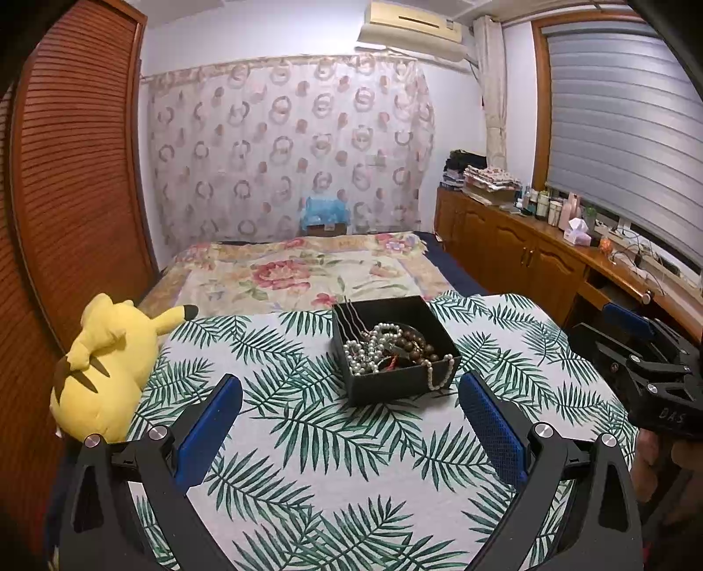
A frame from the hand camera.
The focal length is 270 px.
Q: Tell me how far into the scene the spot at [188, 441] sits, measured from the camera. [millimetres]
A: Roughly 64 mm
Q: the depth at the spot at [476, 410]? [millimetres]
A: Roughly 92 mm
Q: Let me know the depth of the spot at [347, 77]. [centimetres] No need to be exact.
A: Roughly 155 cm
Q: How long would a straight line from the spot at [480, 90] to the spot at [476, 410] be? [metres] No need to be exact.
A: Roughly 2.74 m
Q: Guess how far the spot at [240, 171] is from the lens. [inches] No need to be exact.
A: Roughly 70 in
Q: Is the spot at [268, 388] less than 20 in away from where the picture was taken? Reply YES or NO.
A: YES
